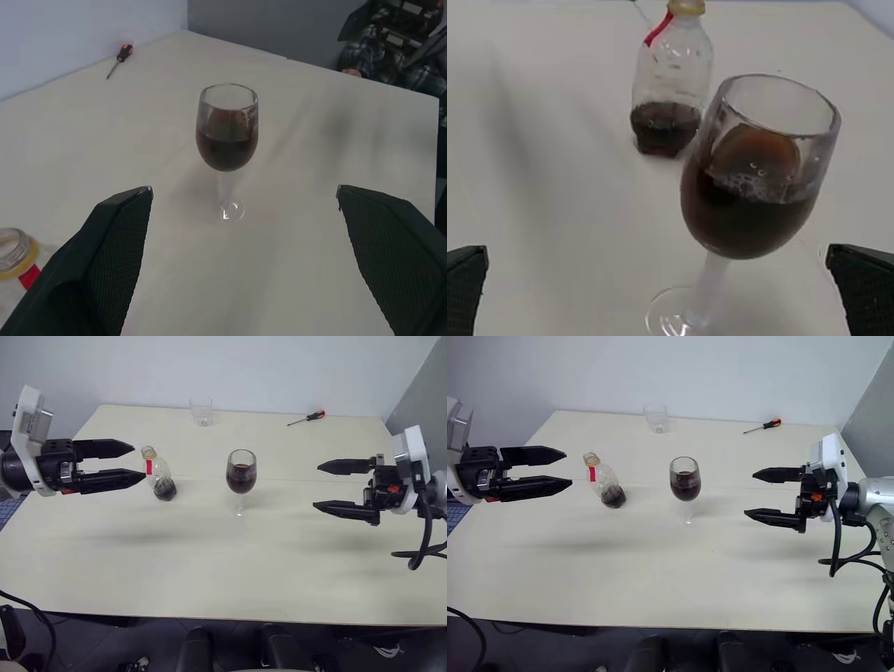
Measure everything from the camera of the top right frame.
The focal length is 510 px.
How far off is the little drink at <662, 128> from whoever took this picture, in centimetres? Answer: approx. 47.8 cm
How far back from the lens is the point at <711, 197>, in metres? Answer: approx. 0.262 m
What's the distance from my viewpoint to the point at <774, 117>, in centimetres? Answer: approx. 27.1 cm
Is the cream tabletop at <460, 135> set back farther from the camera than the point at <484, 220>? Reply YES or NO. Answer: YES
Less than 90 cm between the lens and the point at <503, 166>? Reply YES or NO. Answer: YES
